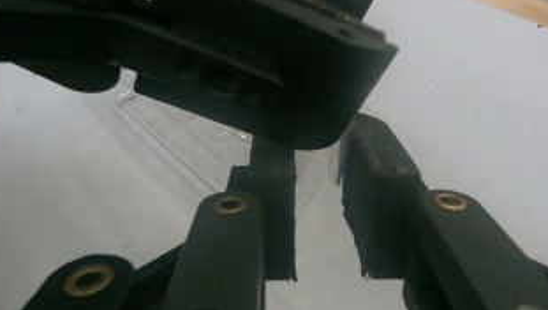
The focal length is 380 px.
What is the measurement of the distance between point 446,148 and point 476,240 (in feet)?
0.684

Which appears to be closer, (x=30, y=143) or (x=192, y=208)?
(x=192, y=208)

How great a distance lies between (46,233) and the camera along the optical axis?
21.5cm

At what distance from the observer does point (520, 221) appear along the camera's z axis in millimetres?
215

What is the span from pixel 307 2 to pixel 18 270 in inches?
7.93

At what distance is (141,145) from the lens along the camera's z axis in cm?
25.7

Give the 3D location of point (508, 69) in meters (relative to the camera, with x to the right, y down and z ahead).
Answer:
(0.193, -0.071, 0.305)

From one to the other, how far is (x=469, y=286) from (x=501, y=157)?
229mm

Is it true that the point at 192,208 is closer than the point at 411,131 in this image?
Yes

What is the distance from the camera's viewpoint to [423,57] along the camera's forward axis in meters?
0.316

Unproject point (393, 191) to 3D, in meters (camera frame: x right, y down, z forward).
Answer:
(0.024, 0.007, 0.075)

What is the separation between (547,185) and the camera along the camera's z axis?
0.754 feet

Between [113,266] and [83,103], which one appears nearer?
[113,266]

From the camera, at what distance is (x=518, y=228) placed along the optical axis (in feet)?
0.693

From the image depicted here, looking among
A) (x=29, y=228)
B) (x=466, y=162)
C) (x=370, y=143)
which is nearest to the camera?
(x=370, y=143)

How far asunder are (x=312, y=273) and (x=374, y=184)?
135mm

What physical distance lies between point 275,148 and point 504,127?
0.754 ft

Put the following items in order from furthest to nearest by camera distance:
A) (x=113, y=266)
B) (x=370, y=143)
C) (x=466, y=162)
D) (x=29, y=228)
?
(x=466, y=162) → (x=29, y=228) → (x=370, y=143) → (x=113, y=266)

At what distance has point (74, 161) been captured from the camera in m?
0.248

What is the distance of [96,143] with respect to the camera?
25.8cm

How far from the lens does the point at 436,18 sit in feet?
1.171

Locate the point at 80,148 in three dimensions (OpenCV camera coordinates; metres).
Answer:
(-0.126, -0.004, 0.255)

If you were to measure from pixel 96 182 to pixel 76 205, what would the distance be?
0.69 inches
